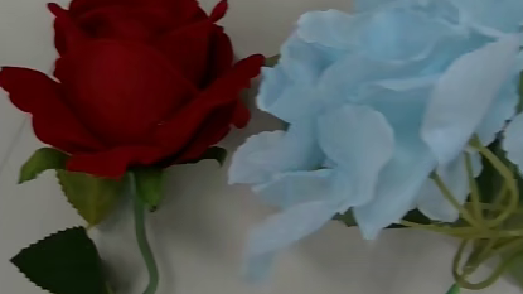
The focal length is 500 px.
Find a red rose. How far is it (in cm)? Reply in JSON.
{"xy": [120, 81], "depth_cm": 15.3}
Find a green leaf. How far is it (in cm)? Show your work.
Position in the image: (69, 264)
Edges: (41, 287), (99, 258)
Size in pixels = sqrt((99 - 41)^2 + (287 - 258)^2) = 65 px
True size: about 2.7 cm
Depth = focal length * true size / size in pixels = 500 * 2.7 / 65 = 20.8 cm
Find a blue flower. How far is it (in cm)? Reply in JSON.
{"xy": [369, 112], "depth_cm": 11.6}
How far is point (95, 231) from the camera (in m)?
0.243
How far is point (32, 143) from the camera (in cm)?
24.6
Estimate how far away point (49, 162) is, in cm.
18.0
